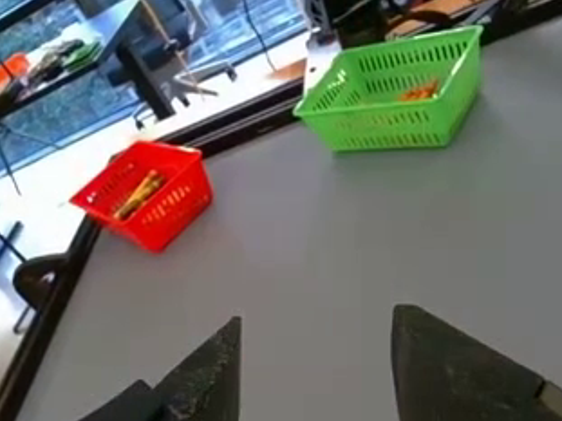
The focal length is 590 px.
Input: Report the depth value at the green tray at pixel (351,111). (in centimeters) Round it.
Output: 52 cm
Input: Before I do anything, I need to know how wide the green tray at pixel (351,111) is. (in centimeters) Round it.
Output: 17 cm
